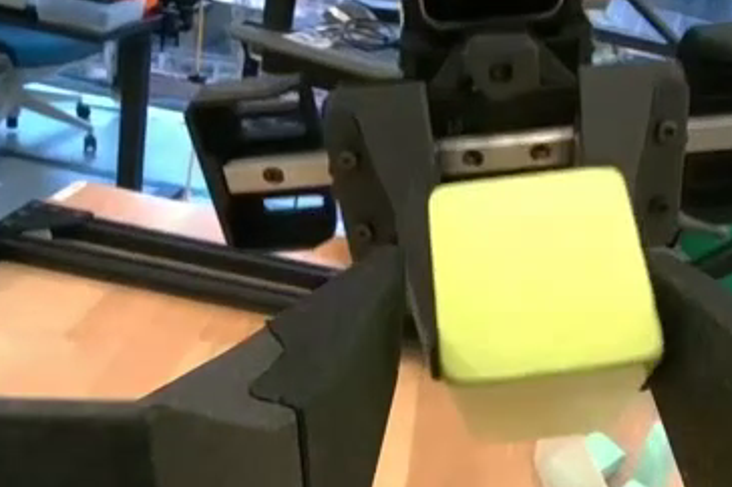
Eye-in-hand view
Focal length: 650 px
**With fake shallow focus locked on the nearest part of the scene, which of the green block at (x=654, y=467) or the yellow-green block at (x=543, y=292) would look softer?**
The green block.

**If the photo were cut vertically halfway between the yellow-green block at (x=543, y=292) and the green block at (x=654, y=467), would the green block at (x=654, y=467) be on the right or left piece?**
Right.

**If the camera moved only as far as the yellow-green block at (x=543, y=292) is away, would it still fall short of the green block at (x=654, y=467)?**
Yes.

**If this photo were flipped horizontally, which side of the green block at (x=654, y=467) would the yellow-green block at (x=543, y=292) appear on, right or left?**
Right.

